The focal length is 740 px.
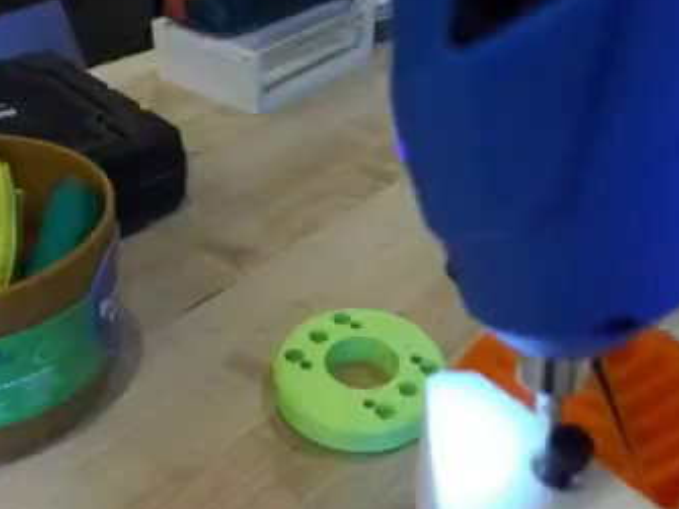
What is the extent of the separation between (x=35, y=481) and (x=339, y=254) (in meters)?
0.222

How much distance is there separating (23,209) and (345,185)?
23.7 cm

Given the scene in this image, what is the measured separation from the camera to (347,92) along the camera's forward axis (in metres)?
0.681

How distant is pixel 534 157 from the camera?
10.3 cm

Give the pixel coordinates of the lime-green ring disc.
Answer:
(359, 376)

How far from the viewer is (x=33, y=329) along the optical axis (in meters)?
0.300

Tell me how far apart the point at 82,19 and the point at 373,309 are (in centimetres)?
290.4

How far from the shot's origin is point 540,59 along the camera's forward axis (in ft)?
0.316

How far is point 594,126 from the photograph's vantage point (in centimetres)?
9.7

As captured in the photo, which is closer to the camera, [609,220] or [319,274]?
[609,220]

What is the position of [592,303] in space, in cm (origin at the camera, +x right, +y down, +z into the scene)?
(4.1, 0.8, 11.6)

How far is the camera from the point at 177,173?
48.8cm

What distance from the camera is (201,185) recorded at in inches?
21.17

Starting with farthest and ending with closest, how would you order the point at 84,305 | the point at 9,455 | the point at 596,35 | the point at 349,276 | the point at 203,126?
the point at 203,126, the point at 349,276, the point at 9,455, the point at 84,305, the point at 596,35

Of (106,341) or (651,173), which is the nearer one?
(651,173)

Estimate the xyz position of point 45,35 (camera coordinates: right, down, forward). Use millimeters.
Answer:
(-632, -471, 1676)

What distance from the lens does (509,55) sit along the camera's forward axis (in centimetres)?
9.8

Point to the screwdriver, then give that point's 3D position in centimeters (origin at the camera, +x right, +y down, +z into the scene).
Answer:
[602, 102], at (3.5, -2.0, 9.6)

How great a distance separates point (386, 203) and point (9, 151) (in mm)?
249
